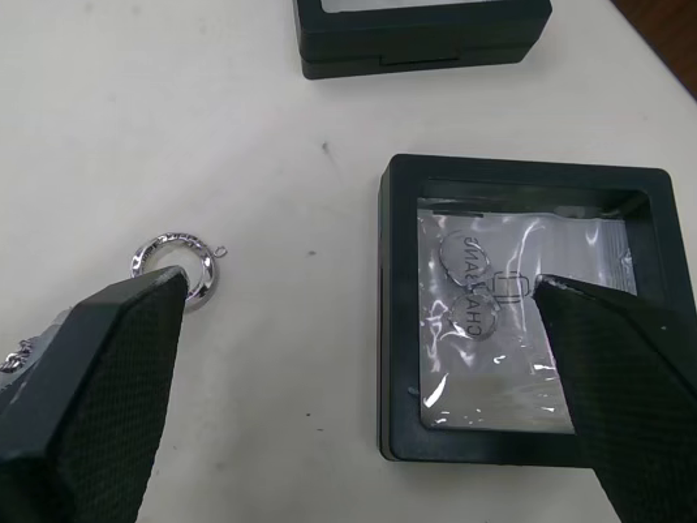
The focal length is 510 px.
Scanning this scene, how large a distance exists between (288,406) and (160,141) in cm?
7.5

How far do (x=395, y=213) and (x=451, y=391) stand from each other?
0.041 m

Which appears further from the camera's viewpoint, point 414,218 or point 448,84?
point 448,84

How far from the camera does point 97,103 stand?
0.132m

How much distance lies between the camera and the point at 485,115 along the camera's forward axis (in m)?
0.140

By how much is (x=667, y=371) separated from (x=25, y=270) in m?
0.130

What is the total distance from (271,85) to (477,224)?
6.7 centimetres

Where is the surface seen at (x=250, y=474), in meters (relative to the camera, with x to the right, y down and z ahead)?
(-0.021, 0.046, 0.110)

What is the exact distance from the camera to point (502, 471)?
113 mm

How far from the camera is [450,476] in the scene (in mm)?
113

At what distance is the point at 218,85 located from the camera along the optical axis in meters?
0.137

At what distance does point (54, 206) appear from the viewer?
123 millimetres

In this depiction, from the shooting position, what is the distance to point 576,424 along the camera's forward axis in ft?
0.306

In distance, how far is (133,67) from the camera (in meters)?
0.136

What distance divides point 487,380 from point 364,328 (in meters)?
0.030

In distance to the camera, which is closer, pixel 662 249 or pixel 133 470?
pixel 133 470

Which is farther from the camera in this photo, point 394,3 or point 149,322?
point 394,3

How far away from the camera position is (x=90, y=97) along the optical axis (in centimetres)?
13.3

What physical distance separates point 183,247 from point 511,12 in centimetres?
10.3

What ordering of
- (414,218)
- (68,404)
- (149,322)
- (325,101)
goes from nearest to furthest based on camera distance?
(68,404), (149,322), (414,218), (325,101)

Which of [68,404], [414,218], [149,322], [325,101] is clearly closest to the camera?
[68,404]

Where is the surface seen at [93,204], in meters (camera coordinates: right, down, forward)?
(-0.064, -0.014, 0.124)

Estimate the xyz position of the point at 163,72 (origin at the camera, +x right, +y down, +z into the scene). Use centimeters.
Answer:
(-5.1, -5.2, 13.7)
